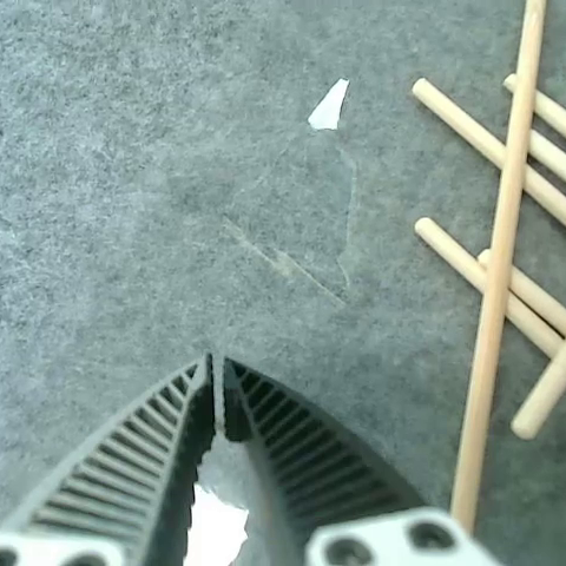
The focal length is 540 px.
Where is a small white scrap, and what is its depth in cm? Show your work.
Location: (330, 105)
Endpoints: (321, 128), (332, 85)
Span in the image = √((332 − 321)² + (128 − 85)²) = 44 px
True span ≈ 1.3 cm
Depth = focal length × true span / span in the image = 540 × 1.3 / 44 = 16.0 cm
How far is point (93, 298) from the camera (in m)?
0.15
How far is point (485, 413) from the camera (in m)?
0.13
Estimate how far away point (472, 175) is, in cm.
14.4
